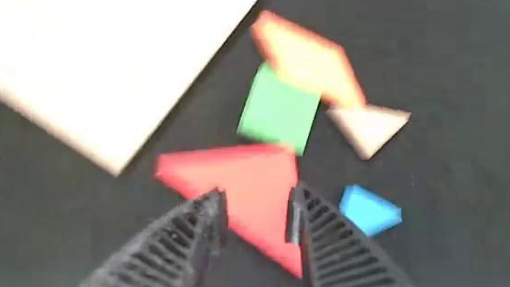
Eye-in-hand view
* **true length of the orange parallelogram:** 0.065 meters
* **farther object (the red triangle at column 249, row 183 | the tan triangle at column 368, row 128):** the tan triangle
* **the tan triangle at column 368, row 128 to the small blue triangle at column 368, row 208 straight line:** 0.043 meters
